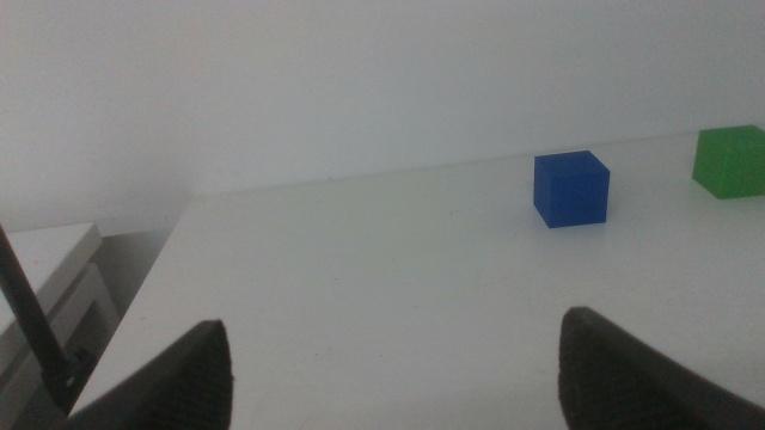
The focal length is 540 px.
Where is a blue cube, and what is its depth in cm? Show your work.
Location: (570, 189)
Edge pixels: (533, 189), (607, 189)
Size in the image = 607 - 533 = 74 px
Real size: about 6.7 cm
Depth = focal length * real size / size in the image = 540 * 6.7 / 74 = 48.9 cm
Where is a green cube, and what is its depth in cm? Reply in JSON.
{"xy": [730, 161], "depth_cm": 48.8}
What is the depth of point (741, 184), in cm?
49.7
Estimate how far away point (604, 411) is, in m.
0.098
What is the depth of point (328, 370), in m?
0.373
